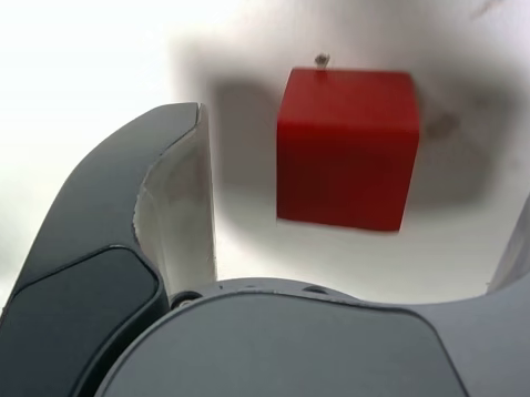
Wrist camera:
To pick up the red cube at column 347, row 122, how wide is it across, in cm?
Approx. 3.9 cm.
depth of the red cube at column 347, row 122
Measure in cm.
Approx. 12.7 cm.
